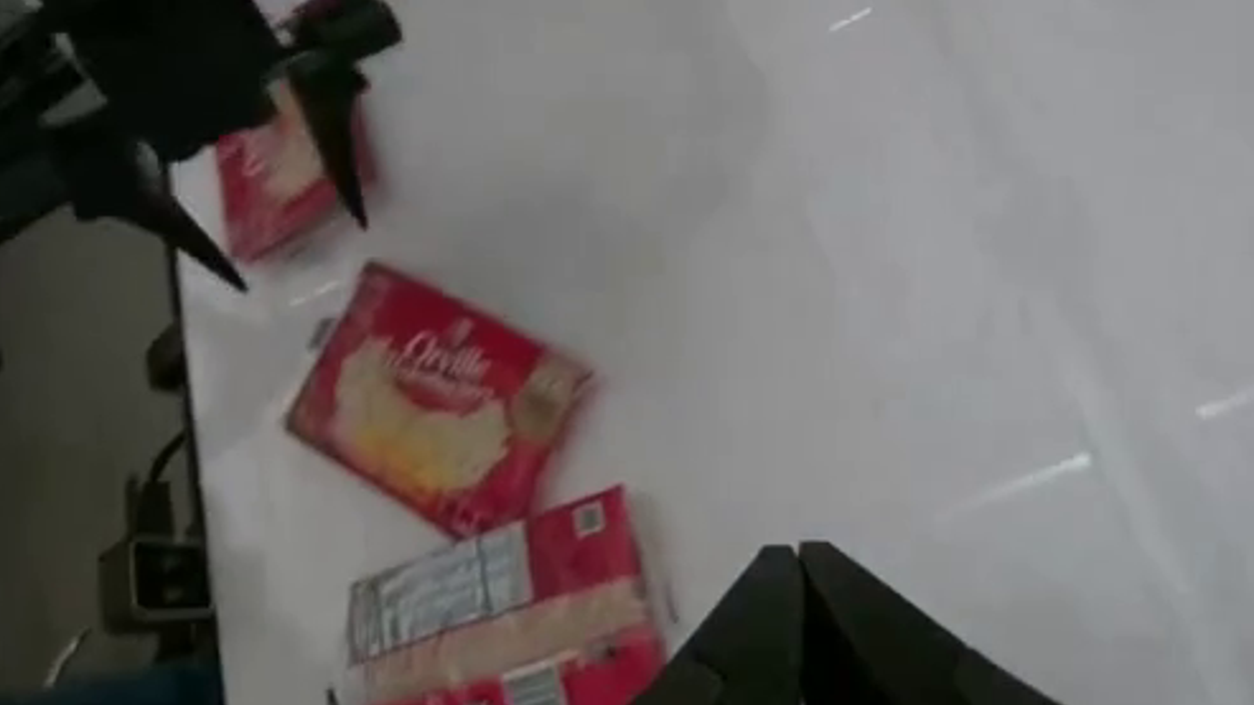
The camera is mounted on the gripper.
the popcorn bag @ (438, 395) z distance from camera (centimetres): 41.2
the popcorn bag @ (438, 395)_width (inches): 4.0
